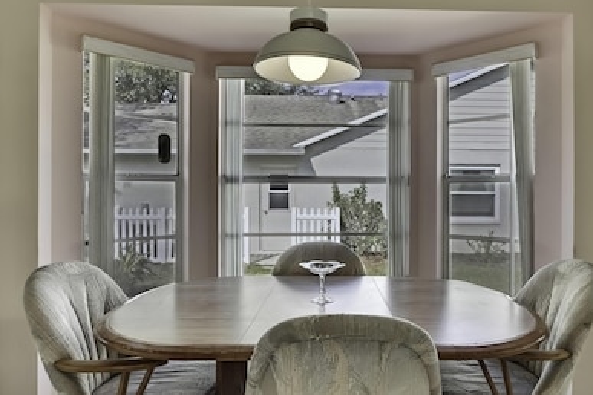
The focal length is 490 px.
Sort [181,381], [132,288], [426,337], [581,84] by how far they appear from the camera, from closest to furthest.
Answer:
[426,337], [181,381], [581,84], [132,288]

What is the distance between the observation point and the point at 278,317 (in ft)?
6.25

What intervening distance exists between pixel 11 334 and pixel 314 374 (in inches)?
93.5

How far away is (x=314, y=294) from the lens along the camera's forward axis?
2343mm

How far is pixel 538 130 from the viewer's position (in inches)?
120

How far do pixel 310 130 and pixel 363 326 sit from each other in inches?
106

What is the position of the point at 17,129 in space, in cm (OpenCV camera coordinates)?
(-157, -39, 298)

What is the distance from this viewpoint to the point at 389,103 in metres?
3.76

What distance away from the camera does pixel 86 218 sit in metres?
3.27

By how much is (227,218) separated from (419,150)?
154 centimetres

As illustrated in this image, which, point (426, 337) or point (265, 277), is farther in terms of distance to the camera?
point (265, 277)

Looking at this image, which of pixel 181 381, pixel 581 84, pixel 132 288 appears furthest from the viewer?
pixel 132 288

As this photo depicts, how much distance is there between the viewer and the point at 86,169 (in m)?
3.28

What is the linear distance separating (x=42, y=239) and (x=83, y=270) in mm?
882

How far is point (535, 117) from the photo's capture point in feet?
10.1

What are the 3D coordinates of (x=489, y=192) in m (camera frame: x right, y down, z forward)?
(1.37, -0.04, 3.40)

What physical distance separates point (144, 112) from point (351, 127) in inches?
59.4

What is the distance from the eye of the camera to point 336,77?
2293 millimetres

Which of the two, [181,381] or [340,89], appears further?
[340,89]

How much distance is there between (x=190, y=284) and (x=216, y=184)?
4.12ft

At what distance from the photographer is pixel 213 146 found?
3.79m

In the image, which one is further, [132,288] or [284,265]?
[132,288]

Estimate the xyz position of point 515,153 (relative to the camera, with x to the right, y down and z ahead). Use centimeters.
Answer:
(147, -29, 319)
